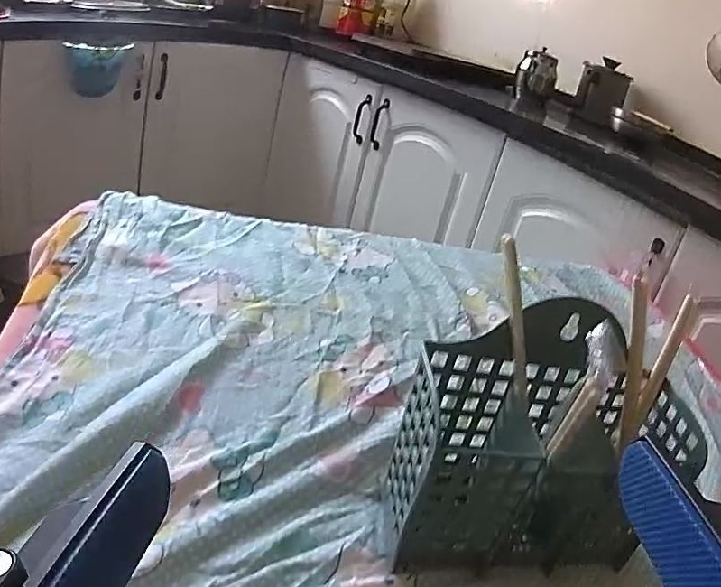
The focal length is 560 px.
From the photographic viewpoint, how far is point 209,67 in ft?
4.584

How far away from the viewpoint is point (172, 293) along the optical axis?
0.506m

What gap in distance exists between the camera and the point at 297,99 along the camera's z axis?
60.00 inches

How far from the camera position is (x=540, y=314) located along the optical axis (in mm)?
306

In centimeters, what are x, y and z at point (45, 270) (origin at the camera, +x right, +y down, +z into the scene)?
(-31.6, -2.4, 49.4)

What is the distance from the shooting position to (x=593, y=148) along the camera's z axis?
82.7 centimetres

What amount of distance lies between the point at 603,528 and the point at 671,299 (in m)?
0.596

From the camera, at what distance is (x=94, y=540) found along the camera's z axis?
0.077 metres

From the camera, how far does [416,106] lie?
1170 mm

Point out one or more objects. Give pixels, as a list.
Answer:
- dark green perforated utensil basket (478, 447)

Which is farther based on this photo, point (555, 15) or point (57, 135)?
point (555, 15)

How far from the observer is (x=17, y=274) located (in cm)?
132.8

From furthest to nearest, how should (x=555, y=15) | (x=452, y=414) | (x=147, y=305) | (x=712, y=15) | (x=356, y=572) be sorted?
1. (x=555, y=15)
2. (x=712, y=15)
3. (x=147, y=305)
4. (x=452, y=414)
5. (x=356, y=572)

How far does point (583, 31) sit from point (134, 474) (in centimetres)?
162.3

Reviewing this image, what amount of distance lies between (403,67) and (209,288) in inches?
34.43

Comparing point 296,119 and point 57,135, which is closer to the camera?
point 57,135

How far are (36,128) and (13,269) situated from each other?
0.405 m

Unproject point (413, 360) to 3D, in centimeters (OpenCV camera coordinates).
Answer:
(4.8, 6.0, 49.8)
